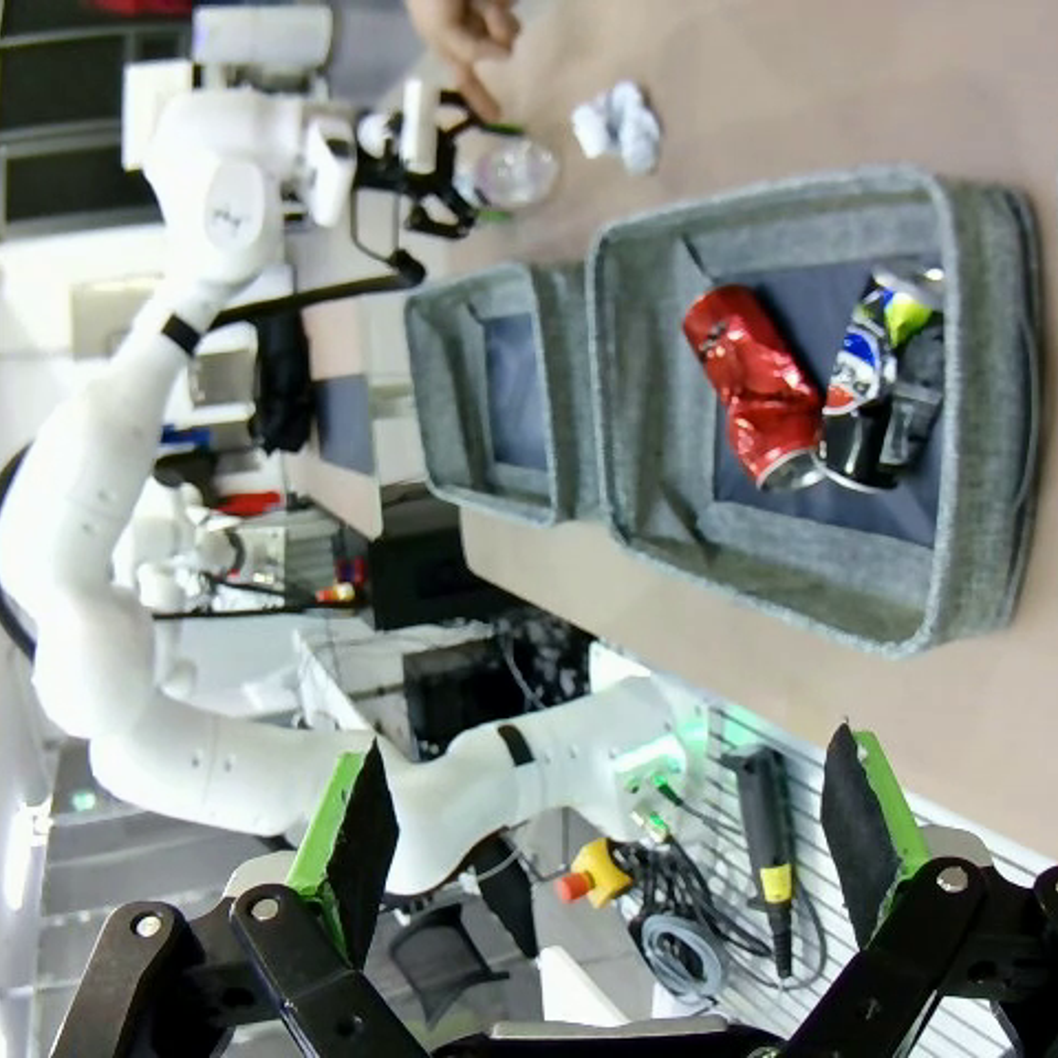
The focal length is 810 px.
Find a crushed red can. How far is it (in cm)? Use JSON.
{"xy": [752, 369], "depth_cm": 45.8}
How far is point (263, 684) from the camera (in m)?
2.59
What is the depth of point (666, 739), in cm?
88.3
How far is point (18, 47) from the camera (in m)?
4.20
